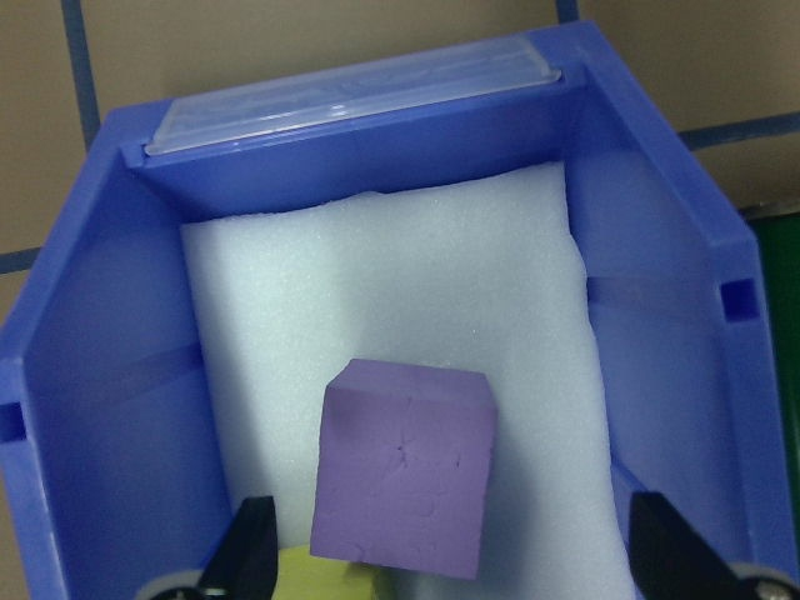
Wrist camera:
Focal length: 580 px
Is the purple block at (406, 436) narrow enough for the robot's fingers, which open to 90 millimeters?
[A] Yes [B] No
Answer: A
Measured from the camera's view, what's the offset of the yellow foam block at (313, 578) from the purple block at (406, 436) in left/right, up/down and forward/back?
[A] right 37 millimeters, up 64 millimeters, forward 35 millimeters [B] left 37 millimeters, down 64 millimeters, forward 35 millimeters [C] left 37 millimeters, up 64 millimeters, forward 35 millimeters [D] right 37 millimeters, down 64 millimeters, forward 35 millimeters
Answer: B
